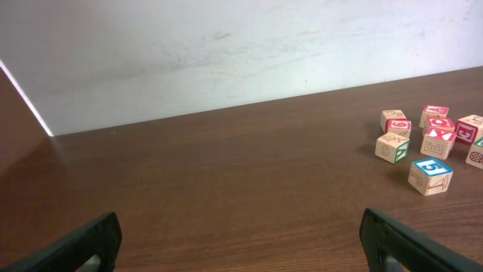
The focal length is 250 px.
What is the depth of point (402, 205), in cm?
29.4
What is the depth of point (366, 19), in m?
0.544
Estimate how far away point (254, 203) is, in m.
0.336
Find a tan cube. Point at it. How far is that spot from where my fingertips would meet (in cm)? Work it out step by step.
Where the fingertips would meet: pixel (240, 223), depth ≈ 9.5 cm
Tan cube: pixel (393, 143), depth ≈ 34.8 cm
Forward = object depth − fingertip depth = 34.8 − 9.5 = 25.3 cm
Right of the fingertips ≈ 21.7 cm
Down from the fingertips ≈ -2.3 cm
Total distance = √(forward² + right² + down²) = √(25.3² + 21.7² + (-2.3)²) = 33.4 cm
